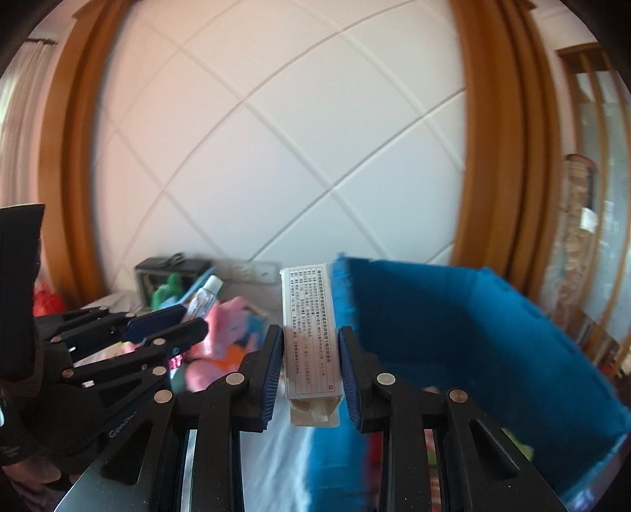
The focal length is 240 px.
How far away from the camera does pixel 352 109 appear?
62.2cm

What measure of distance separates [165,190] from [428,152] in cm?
90.2

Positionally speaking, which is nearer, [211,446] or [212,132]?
[211,446]

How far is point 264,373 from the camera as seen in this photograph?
7.8 cm

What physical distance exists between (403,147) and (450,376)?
69.1cm

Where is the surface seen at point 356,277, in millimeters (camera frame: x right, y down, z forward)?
(102, 18, 544)

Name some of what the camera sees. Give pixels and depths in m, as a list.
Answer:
- white medicine box (310, 334): 0.104 m

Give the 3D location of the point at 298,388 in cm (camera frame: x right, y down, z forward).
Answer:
(-0.5, 5.0, 9.3)

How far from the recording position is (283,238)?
77.6cm

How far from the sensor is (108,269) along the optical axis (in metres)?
0.823

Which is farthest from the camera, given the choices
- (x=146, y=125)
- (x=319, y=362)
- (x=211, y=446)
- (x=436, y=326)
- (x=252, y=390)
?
(x=146, y=125)

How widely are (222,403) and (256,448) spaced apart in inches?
16.86

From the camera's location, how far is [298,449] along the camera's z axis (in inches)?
14.49

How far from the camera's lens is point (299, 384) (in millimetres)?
94

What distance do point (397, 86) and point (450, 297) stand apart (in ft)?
2.183

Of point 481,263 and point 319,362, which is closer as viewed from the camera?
point 319,362

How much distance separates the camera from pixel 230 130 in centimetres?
65.0

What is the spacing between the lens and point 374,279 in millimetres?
542
